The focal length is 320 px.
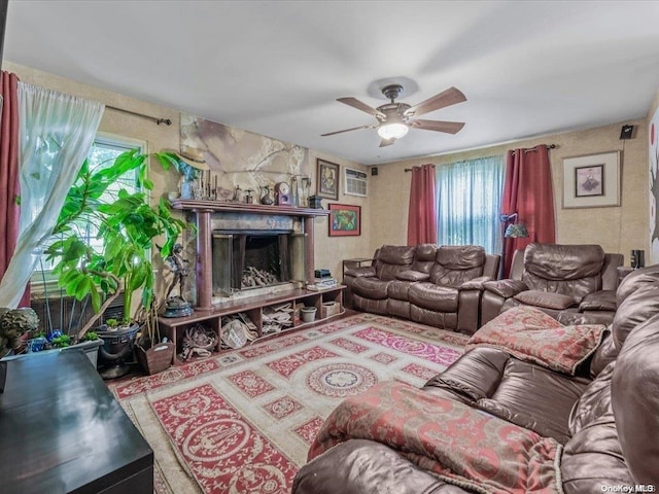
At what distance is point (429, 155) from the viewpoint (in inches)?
208

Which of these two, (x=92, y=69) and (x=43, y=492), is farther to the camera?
(x=92, y=69)

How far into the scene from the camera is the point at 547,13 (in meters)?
1.84

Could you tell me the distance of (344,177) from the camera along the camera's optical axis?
5.52 meters

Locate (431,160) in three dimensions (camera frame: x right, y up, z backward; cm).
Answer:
(172, 146, -529)

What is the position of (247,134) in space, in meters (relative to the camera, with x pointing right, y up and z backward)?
(-1.04, 1.43, -4.00)

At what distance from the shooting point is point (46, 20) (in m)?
1.89

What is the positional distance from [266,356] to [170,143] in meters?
2.38

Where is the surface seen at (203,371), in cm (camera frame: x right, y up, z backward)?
(-110, -108, -274)

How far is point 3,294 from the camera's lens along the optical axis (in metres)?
2.13

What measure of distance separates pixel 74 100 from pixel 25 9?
2.54 ft

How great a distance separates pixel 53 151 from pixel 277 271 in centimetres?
272

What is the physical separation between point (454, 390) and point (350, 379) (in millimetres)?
1244

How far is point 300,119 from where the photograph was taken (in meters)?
3.59

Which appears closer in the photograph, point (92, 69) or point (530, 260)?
point (92, 69)

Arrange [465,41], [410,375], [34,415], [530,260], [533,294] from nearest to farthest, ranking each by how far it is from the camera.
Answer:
1. [34,415]
2. [465,41]
3. [410,375]
4. [533,294]
5. [530,260]

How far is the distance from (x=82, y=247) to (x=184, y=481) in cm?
172

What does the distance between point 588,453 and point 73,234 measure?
3.42 meters

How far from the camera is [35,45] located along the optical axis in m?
2.15

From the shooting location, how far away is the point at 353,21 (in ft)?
6.26

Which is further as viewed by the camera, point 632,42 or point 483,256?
point 483,256

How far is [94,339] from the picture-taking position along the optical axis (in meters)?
2.43

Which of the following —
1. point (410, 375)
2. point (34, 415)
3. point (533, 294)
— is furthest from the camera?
point (533, 294)
